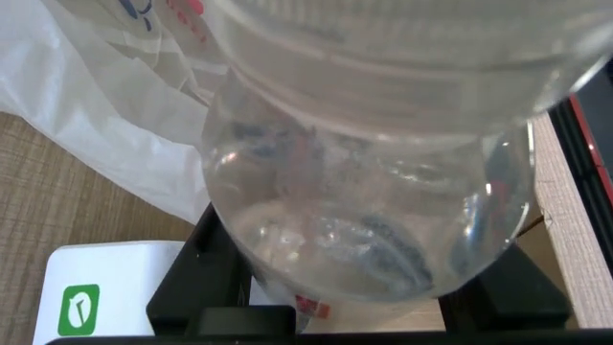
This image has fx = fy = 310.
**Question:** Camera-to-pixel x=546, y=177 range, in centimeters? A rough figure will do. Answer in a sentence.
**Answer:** The estimated depth of pixel x=546, y=177 from the camera is 27 cm.

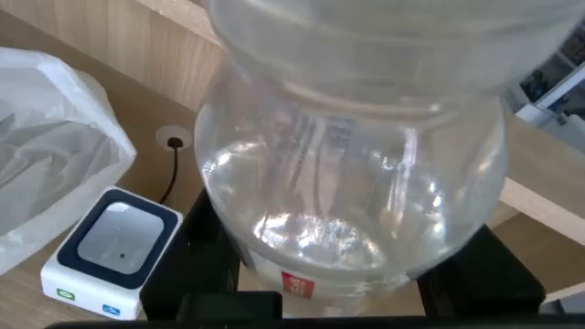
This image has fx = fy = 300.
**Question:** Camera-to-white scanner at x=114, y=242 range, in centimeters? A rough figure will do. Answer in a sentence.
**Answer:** The estimated depth of the white scanner at x=114, y=242 from the camera is 28 cm.

